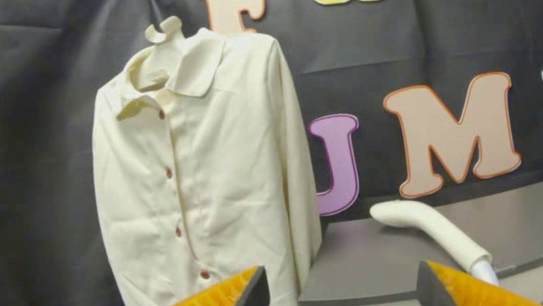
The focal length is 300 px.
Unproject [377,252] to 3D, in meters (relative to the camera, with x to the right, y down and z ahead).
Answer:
(0.142, 0.165, 0.389)

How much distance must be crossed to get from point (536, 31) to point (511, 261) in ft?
2.308

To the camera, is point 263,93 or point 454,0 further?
point 454,0

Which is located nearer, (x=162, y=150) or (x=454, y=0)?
(x=162, y=150)

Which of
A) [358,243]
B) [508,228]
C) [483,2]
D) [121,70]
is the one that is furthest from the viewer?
[121,70]

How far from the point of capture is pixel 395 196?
0.671m

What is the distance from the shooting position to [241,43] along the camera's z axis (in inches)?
16.77

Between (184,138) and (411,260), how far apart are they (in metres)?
0.364

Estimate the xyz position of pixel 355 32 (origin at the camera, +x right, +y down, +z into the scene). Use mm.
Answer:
(193, -339, 662)

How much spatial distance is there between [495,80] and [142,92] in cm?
76.3

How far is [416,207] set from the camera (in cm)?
41.8

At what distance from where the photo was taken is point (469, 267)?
0.253 meters

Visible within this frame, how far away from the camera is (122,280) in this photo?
18.88 inches

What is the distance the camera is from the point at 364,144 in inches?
26.88

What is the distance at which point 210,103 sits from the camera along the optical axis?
1.362ft

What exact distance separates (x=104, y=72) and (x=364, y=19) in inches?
29.01

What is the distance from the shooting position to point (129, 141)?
1.547ft
